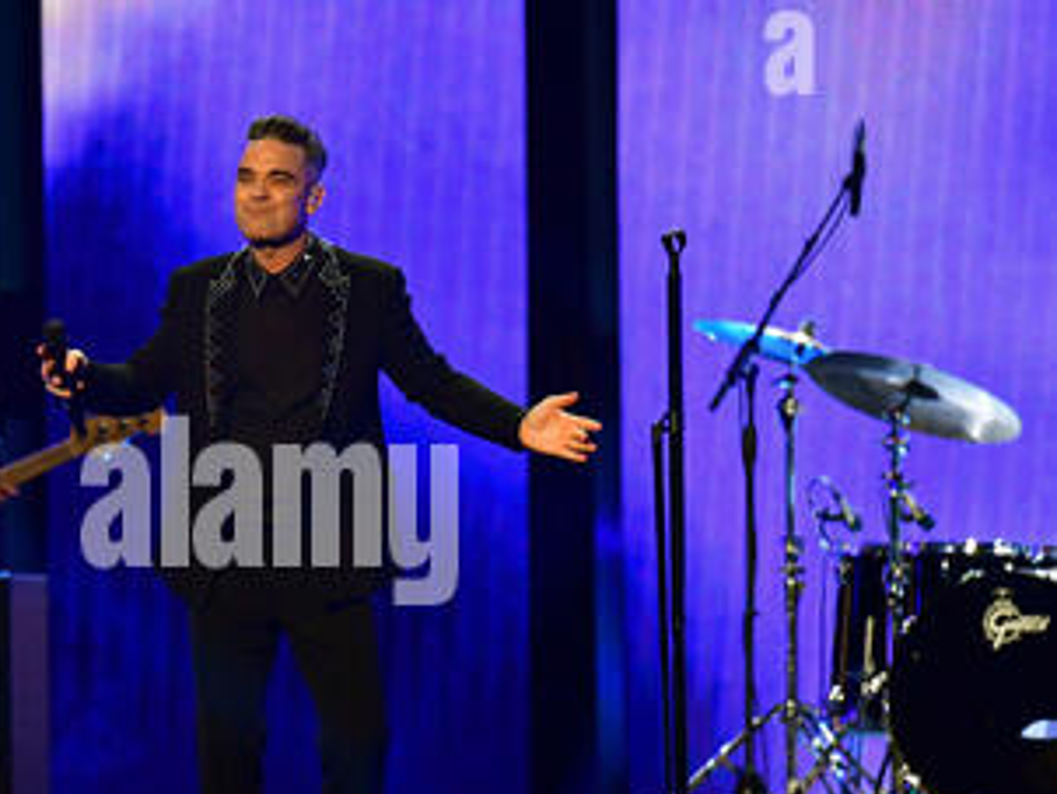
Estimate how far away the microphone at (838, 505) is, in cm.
1293.0
